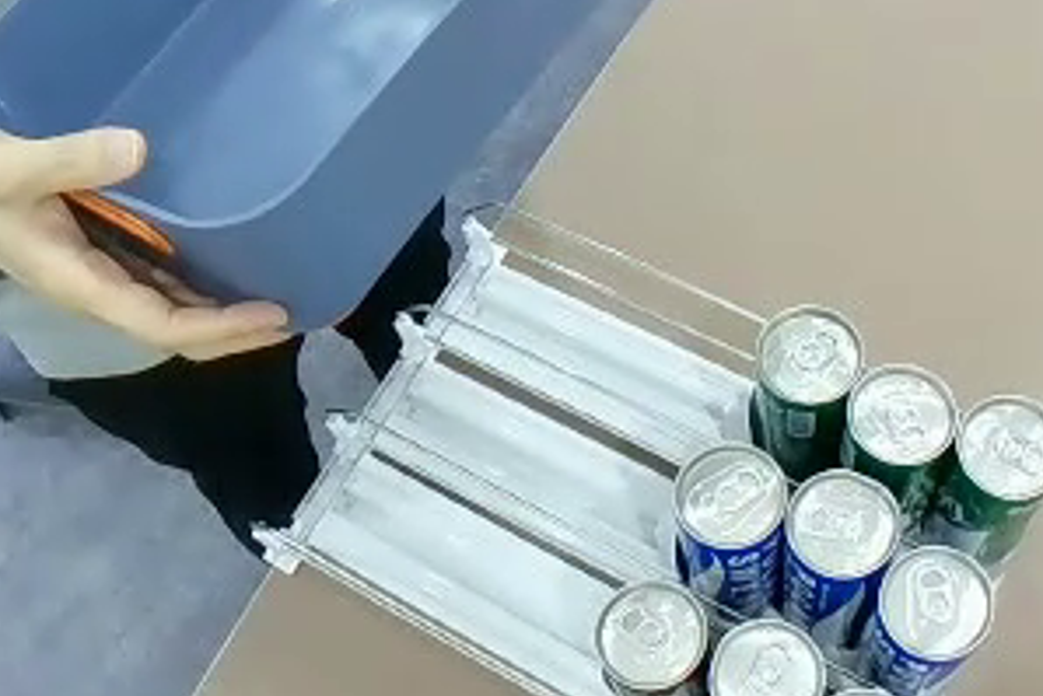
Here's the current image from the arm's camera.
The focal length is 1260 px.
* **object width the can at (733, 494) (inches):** 2
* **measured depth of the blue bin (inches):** 23
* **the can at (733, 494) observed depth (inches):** 22
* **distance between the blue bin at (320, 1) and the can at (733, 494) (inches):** 12
